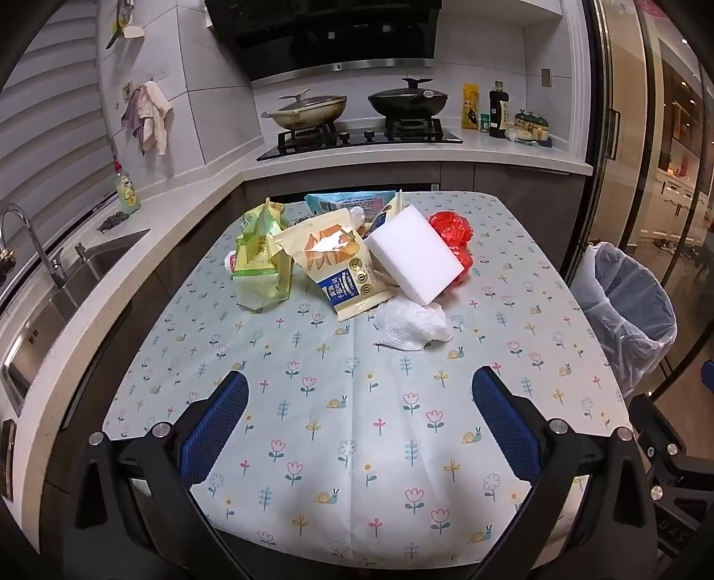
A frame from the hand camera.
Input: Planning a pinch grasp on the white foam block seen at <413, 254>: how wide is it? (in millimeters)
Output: Approximately 98 millimeters.
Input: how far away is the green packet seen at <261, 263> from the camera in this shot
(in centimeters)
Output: It's roughly 34.4 centimeters from the lens.
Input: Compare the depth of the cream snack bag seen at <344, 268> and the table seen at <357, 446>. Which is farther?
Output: The more distant is the cream snack bag.
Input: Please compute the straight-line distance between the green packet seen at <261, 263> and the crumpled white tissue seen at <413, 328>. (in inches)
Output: Estimated: 8.2 inches.
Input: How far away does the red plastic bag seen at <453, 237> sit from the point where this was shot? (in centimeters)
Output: I'd estimate 36.9 centimeters.
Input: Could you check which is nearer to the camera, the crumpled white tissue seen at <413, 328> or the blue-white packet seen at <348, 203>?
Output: Going with the crumpled white tissue.
